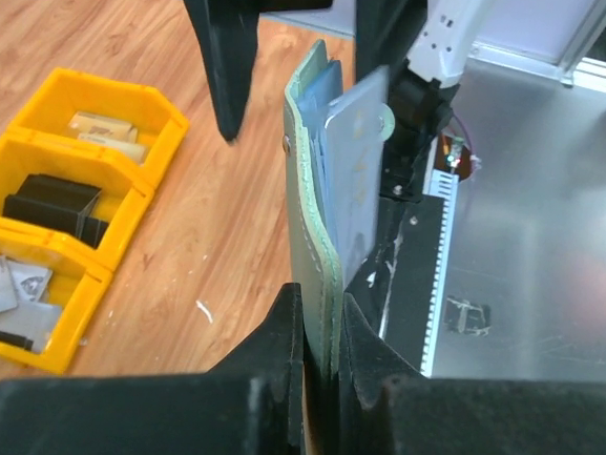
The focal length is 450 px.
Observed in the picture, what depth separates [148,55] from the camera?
758 mm

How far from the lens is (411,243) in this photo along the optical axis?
59.6cm

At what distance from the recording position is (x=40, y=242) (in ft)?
1.59

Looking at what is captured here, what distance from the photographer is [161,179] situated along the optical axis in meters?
0.60

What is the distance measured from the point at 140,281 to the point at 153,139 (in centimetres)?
22.0

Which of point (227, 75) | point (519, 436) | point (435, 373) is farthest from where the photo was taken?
point (435, 373)

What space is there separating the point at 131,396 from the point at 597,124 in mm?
889

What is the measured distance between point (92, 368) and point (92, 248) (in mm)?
138

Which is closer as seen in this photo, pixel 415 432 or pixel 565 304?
pixel 415 432

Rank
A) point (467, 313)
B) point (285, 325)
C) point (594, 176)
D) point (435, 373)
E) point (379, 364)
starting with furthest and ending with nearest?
1. point (594, 176)
2. point (467, 313)
3. point (435, 373)
4. point (285, 325)
5. point (379, 364)

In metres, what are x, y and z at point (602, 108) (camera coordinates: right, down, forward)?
(0.519, -0.206, 0.760)

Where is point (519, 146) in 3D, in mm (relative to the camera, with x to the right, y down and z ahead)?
(342, -128, 702)

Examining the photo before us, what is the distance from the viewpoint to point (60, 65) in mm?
733

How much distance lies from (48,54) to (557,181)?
2.689ft

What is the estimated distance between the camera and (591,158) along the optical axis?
70.0 cm

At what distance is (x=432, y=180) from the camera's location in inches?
25.86

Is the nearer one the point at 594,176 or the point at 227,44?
the point at 227,44

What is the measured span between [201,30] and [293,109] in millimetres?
85

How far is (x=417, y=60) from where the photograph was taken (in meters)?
0.54

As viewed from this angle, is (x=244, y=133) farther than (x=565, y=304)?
Yes

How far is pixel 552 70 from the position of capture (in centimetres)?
80.0

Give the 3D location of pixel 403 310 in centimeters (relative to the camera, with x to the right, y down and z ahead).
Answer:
(12.3, 10.1, 54.6)

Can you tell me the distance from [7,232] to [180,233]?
7.19 inches
